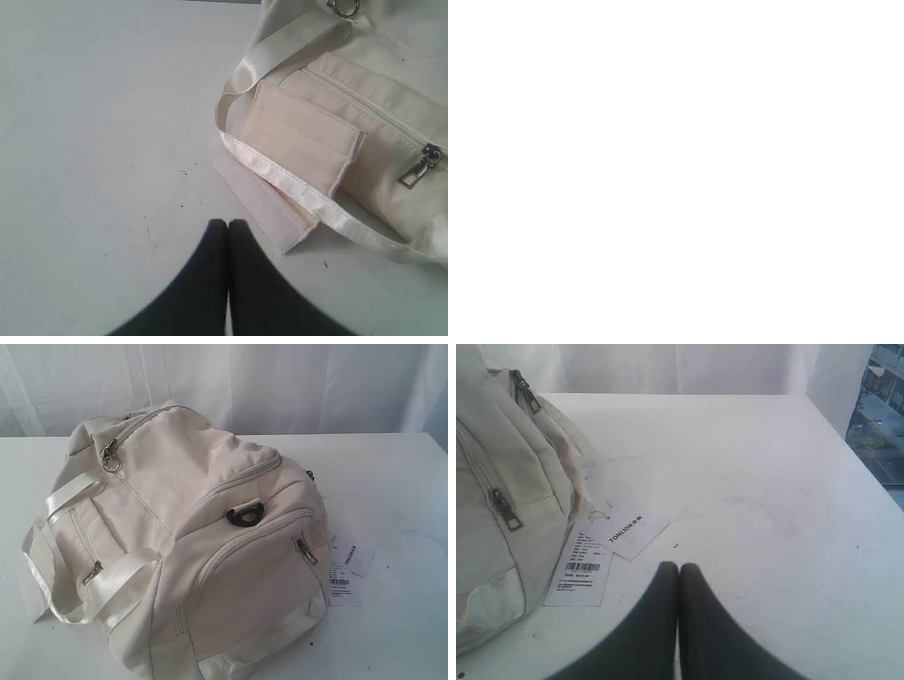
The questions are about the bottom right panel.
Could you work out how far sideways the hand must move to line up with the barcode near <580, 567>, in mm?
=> Roughly 92 mm to the left for the barcode near <580, 567>.
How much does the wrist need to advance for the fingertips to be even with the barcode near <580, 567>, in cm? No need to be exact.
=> Something like 19 cm.
